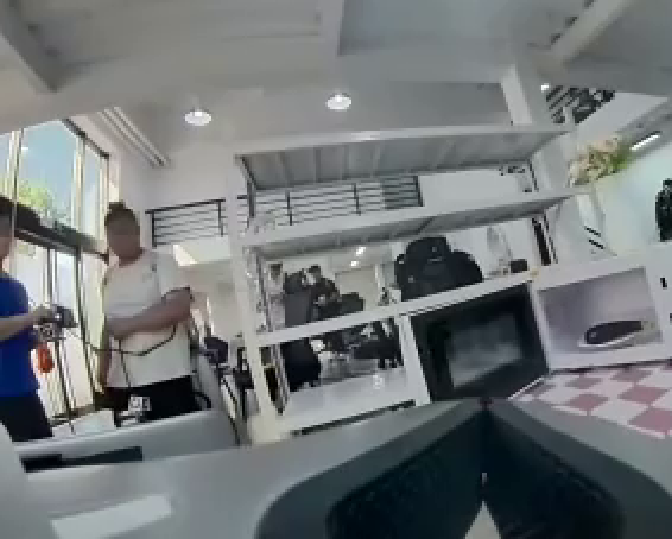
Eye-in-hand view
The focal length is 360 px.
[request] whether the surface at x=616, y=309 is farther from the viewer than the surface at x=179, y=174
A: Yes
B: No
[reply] B
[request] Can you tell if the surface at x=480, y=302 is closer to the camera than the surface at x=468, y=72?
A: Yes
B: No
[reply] A
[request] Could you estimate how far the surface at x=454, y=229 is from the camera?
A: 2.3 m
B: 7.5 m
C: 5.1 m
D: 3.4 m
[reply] A
